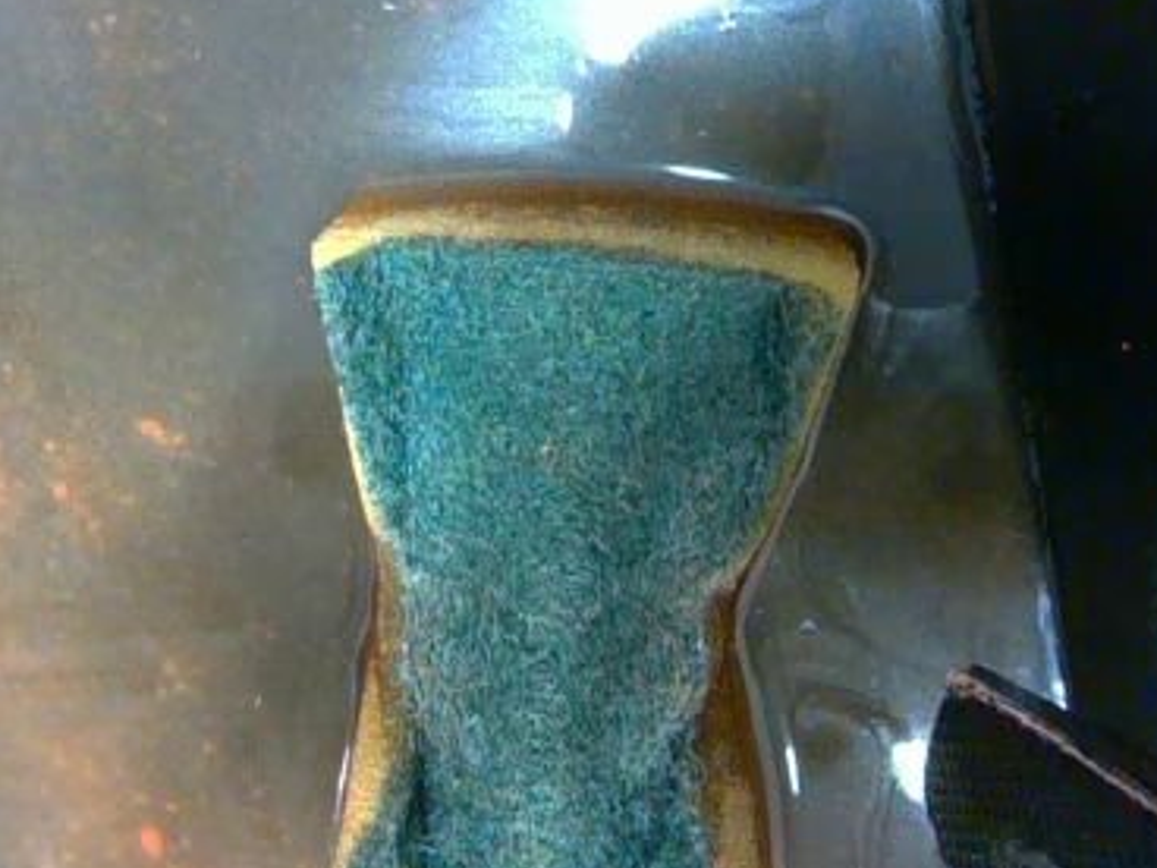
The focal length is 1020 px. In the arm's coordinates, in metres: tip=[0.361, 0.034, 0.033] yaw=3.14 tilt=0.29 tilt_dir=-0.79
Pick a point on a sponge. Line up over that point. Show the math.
Sponge: pixel (573, 539)
Spot straight below the gripper: (498, 547)
Gap right in the image ~ 0.012 m
Gap up in the image ~ 0.016 m
Image right, in the arm's axes = (cos(yaw), sin(yaw)) = (cos(3.14), sin(3.14)) = (-1.000, 0.002)
Image up, in the arm's axes = (-sin(yaw), cos(yaw)) = (-0.002, -1.000)
Move = gap right * image right + gap up * image up = 0.012 * (-1.000, 0.002) + 0.016 * (-0.002, -1.000) = (-0.012, -0.016) m
Target = tip + move = (0.361, 0.034) + (-0.012, -0.016) = (0.349, 0.018) m
Length of the move = sqrt((-0.012)**2 + (-0.016)**2) = 0.02000 m
Lined up before moving (within 0.02 m)? 0.02000 >= 0.02, so no
